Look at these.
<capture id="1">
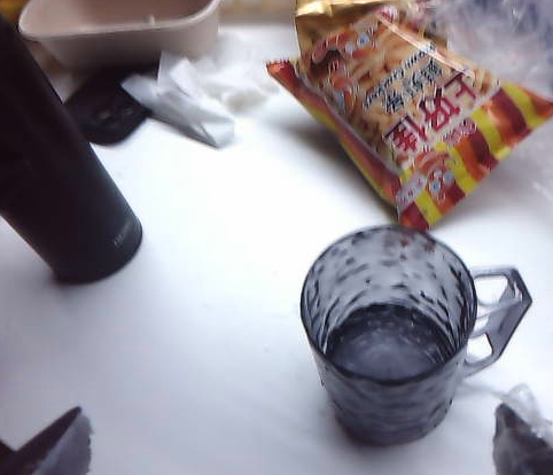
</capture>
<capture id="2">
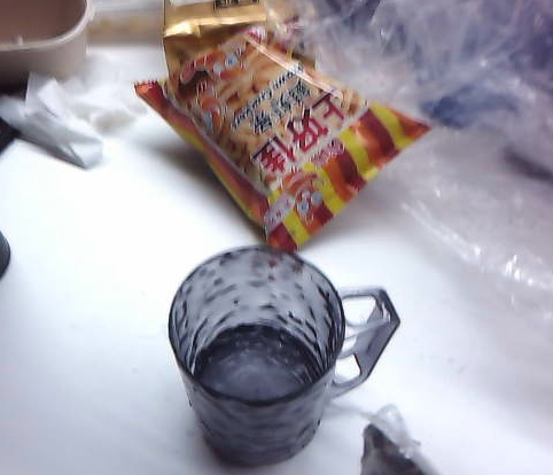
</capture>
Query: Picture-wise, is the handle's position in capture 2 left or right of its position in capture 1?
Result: left
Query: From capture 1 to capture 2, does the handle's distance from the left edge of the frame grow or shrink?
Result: shrink
